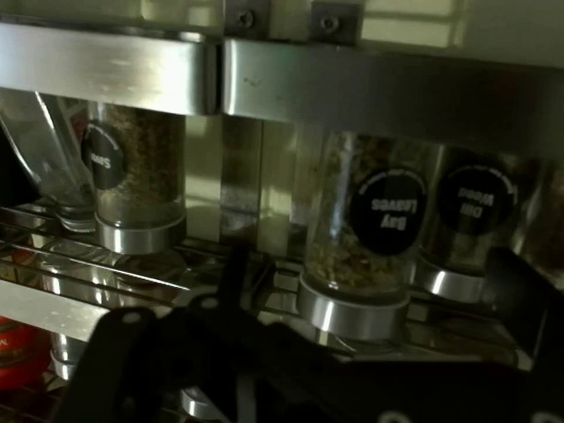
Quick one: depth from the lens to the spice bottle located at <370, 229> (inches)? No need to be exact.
6 inches
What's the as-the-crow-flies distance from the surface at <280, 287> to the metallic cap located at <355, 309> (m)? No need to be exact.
0.10 meters
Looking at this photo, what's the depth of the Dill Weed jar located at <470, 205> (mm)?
172 millimeters
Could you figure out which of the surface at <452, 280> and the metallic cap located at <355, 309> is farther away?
the surface at <452, 280>
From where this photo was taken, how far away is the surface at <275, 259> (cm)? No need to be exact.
26 centimeters
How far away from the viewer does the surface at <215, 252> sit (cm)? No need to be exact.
27 centimeters
